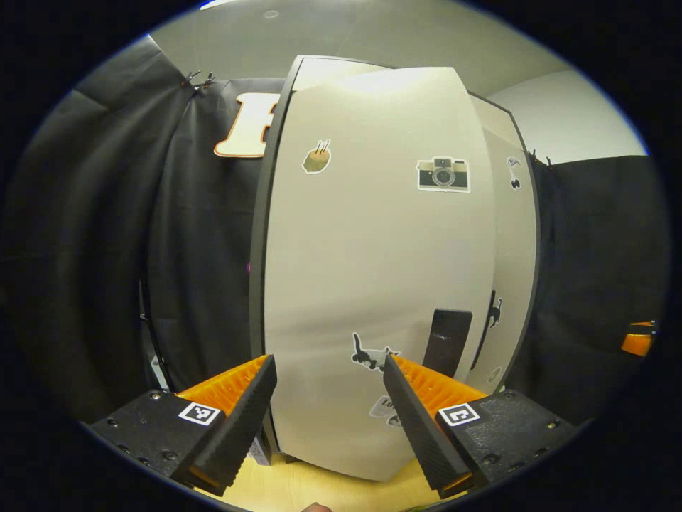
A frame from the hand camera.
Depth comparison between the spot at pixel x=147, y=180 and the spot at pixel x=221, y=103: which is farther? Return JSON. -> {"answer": "spot at pixel x=221, y=103"}
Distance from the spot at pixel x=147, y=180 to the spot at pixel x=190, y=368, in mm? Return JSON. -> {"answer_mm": 696}
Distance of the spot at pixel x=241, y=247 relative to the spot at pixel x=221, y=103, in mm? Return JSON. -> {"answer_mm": 600}
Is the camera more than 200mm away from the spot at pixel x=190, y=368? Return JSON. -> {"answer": true}
